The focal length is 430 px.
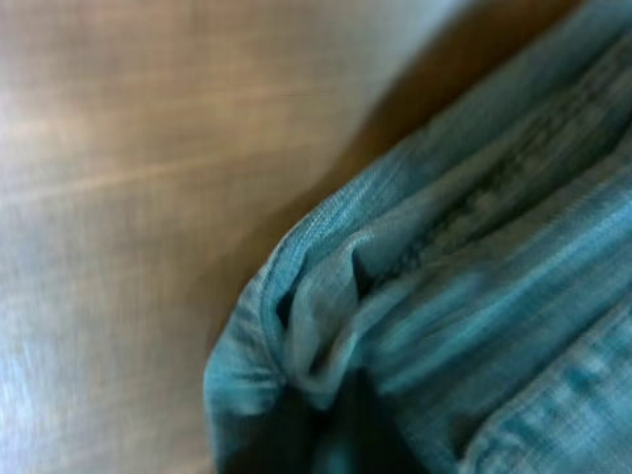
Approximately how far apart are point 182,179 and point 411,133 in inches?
2.10

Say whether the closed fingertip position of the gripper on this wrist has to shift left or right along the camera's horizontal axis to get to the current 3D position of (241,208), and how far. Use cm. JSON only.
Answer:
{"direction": "left", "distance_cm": 1.9}

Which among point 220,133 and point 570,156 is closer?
point 220,133

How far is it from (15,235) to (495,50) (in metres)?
0.111

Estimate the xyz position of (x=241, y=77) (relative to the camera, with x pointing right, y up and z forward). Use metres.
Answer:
(-0.015, 0.032, 0.085)

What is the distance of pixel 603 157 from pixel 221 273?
4.17 inches

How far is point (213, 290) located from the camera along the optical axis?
0.100 m

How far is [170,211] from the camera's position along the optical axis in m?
0.090

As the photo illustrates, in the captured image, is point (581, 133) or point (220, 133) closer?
point (220, 133)

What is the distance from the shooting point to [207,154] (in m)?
0.088

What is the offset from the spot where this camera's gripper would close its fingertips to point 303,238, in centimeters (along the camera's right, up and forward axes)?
(-0.6, 3.3, 0.2)

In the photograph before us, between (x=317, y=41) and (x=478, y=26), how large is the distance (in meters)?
0.040

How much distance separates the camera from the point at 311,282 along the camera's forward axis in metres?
0.098

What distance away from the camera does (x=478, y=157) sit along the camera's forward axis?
0.349ft

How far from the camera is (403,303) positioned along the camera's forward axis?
10.3 centimetres

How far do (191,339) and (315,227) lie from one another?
40 millimetres

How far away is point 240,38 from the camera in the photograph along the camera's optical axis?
0.082 metres

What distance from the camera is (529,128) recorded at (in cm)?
10.8

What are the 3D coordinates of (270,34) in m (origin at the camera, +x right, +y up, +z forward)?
(-0.009, 0.039, 0.084)

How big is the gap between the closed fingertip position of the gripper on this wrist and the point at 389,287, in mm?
27

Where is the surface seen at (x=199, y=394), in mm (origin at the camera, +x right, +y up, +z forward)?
(-30, -40, 110)

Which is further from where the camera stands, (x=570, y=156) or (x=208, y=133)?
(x=570, y=156)

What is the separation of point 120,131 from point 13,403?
2.55 inches

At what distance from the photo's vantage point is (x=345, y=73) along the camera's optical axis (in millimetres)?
91
